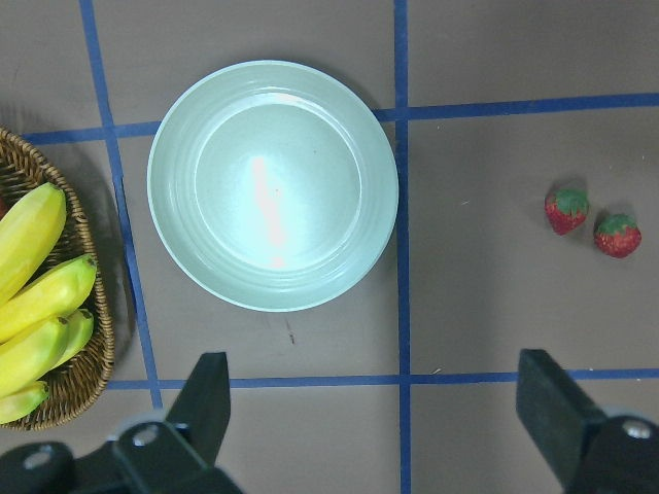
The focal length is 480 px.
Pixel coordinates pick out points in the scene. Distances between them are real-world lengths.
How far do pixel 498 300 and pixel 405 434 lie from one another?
159 millimetres

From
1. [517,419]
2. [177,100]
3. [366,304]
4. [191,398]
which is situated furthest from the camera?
[517,419]

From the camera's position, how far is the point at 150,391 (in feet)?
1.505

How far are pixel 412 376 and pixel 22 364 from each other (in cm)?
31.9

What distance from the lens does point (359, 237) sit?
15.37 inches

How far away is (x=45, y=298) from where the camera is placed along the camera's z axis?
1.190 ft

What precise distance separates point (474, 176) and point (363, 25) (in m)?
0.144

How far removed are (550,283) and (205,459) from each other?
0.365m

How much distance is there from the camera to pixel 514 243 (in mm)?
402

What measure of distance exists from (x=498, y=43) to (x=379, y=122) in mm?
105

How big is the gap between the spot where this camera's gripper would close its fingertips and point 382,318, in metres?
0.269

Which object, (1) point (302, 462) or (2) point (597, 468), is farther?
(1) point (302, 462)

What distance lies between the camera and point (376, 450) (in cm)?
46.5

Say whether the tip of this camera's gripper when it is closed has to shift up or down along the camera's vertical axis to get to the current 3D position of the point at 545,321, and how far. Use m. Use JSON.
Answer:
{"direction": "down", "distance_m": 0.028}

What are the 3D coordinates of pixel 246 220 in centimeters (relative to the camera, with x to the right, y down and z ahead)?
(-7.5, -2.0, 39.7)

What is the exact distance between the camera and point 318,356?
43.9 cm

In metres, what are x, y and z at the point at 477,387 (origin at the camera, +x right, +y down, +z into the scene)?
(0.128, 0.130, 0.441)

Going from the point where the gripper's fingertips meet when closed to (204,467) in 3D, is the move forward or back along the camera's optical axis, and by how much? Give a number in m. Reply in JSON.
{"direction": "back", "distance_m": 0.077}

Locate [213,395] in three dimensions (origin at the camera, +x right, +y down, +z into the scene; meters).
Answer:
(-0.033, 0.040, 0.128)

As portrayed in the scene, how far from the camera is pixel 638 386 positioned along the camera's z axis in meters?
0.432

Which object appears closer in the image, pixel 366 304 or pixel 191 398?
pixel 191 398

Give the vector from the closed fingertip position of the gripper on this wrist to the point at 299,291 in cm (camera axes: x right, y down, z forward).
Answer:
(-4.4, 0.0, 24.3)

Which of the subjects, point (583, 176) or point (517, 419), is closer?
point (583, 176)

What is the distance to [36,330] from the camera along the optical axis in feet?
1.189

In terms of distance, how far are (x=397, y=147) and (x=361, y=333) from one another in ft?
0.545

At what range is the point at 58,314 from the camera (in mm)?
368

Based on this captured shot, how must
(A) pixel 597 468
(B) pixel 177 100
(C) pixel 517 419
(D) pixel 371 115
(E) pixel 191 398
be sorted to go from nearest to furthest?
(A) pixel 597 468 → (E) pixel 191 398 → (D) pixel 371 115 → (B) pixel 177 100 → (C) pixel 517 419
